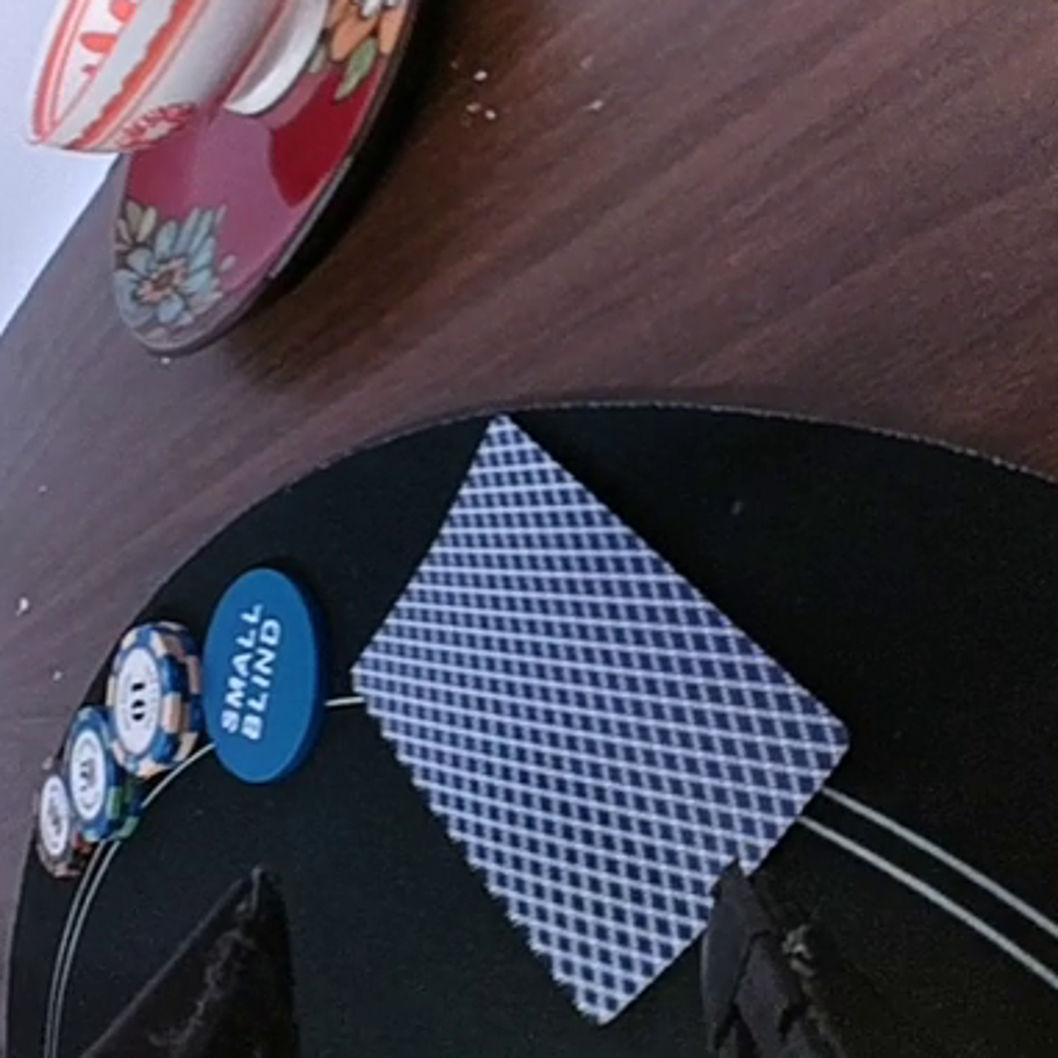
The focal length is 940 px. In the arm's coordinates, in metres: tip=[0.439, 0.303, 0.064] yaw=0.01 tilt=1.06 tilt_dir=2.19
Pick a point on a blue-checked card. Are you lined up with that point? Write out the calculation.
Blue-checked card: pixel (606, 748)
Spot straight below the gripper: (708, 883)
Gap right in the picture ~ -0.018 m
Gap up in the picture ~ 0.021 m
Picture right, in the arm's axes = (cos(yaw), sin(yaw)) = (cos(0.01), sin(0.01)) = (1.000, 0.010)
Picture up, in the arm's axes = (-sin(yaw), cos(yaw)) = (-0.010, 1.000)
Move = gap right * picture right + gap up * picture up = -0.018 * (1.000, 0.010) + 0.021 * (-0.010, 1.000) = (-0.018, 0.021) m
Goal = tip + move = (0.439, 0.303) + (-0.018, 0.021) = (0.421, 0.324) m
Length of the move = sqrt((-0.018)**2 + 0.021**2) = 0.028 m
Lined up (within 0.02 m)? 0.028 >= 0.02, so no
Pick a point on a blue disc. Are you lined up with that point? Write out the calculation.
Blue disc: pixel (267, 642)
Spot straight below the gripper: (708, 883)
Gap right in the picture ~ -0.106 m
Gap up in the picture ~ 0.046 m
Picture right, in the arm's axes = (cos(yaw), sin(yaw)) = (cos(0.01), sin(0.01)) = (1.000, 0.010)
Picture up, in the arm's axes = (-sin(yaw), cos(yaw)) = (-0.010, 1.000)
Move = gap right * picture right + gap up * picture up = -0.106 * (1.000, 0.010) + 0.046 * (-0.010, 1.000) = (-0.106, 0.045) m
Goal = tip + move = (0.439, 0.303) + (-0.106, 0.045) = (0.333, 0.348) m
Length of the move = sqrt((-0.106)**2 + 0.045**2) = 0.115 m
Lined up (within 0.02 m)? 0.115 >= 0.02, so no
